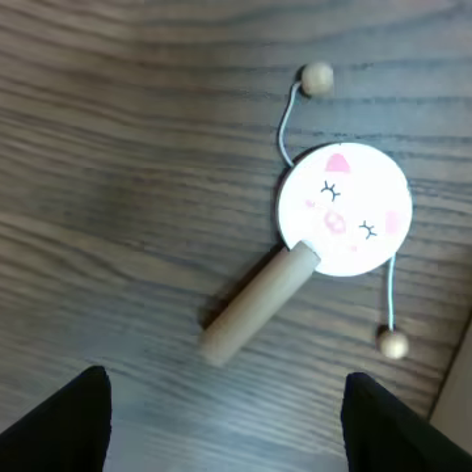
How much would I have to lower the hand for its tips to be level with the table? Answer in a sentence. To bring its tips level with the table, the hand must descend 8.5 cm.
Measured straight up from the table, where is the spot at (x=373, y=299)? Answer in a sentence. The spot at (x=373, y=299) is 0.0 cm above the table.
